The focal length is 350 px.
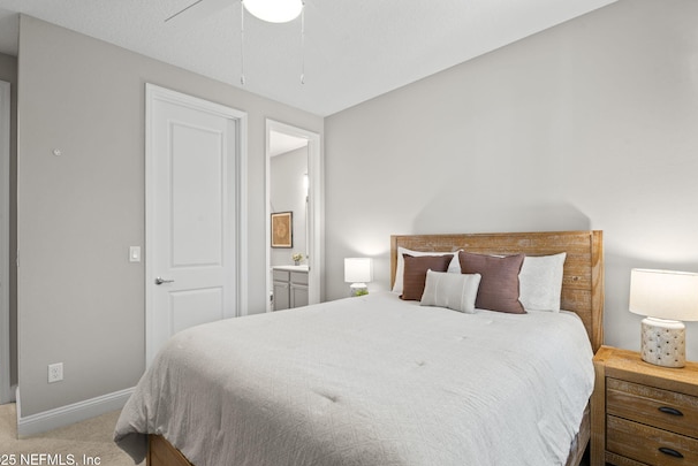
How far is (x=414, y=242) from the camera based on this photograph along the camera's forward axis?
3168 millimetres

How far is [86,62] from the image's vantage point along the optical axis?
2.46 meters

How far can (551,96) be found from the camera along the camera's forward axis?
251 cm

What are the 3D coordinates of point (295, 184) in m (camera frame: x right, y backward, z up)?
(-0.83, -5.44, 0.75)

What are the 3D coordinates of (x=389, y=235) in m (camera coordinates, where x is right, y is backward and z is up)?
(0.40, -3.51, -0.02)

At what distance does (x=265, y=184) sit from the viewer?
349cm

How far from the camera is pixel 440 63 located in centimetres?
296

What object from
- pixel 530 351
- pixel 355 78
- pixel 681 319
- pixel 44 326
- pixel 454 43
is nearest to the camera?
pixel 530 351

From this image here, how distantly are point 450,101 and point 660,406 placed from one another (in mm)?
2454

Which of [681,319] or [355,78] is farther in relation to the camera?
[355,78]

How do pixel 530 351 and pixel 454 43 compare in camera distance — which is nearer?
pixel 530 351

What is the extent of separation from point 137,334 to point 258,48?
237 cm

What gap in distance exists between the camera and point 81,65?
2.43 m

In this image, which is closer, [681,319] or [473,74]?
[681,319]

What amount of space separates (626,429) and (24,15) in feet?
13.8

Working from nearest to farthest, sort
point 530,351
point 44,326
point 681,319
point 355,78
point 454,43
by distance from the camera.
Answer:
point 530,351 → point 681,319 → point 44,326 → point 454,43 → point 355,78

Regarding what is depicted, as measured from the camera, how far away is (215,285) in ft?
10.4

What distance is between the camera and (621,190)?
7.27 feet

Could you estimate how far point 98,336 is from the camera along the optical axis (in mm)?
2457

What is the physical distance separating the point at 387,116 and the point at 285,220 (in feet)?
8.73

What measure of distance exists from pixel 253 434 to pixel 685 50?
2884 millimetres

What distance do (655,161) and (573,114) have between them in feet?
1.87

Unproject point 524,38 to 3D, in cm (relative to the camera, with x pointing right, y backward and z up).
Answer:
(129, -263, 143)
